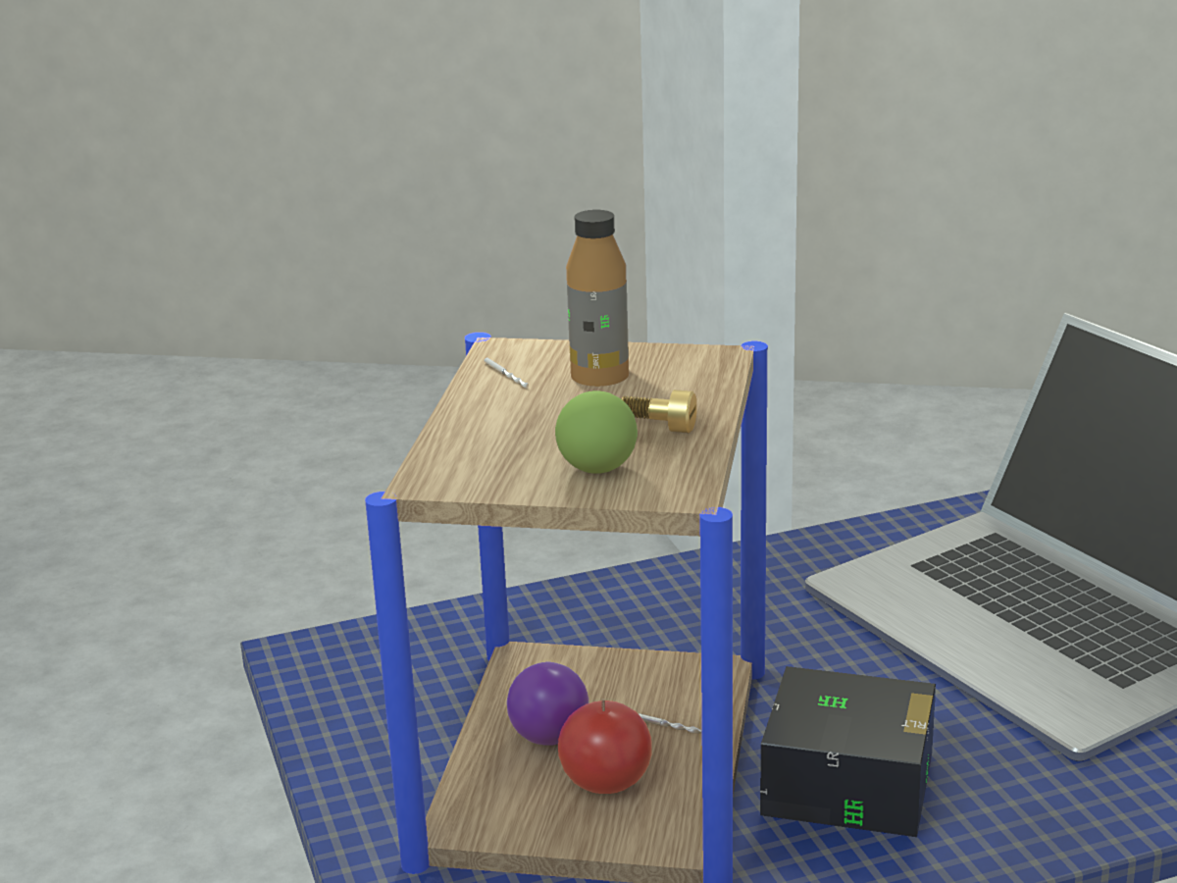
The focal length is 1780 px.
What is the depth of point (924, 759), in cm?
135.6
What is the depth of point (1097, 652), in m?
1.552
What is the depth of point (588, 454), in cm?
120.5
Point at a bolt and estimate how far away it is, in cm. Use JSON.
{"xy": [667, 409], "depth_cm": 128.2}
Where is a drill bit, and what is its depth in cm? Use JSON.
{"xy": [667, 723], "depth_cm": 146.3}
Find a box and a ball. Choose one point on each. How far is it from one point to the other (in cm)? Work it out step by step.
Box: pixel (847, 751), depth ≈ 133.9 cm
Ball: pixel (544, 701), depth ≈ 141.0 cm
Difference across the image ≈ 23.1 cm
Depth difference = 141.0 - 133.9 = 7.1 cm
Total distance = sqrt(difference across the image^2 + depth difference^2) = sqrt(23.1^2 + 7.1^2) = 24.2 cm
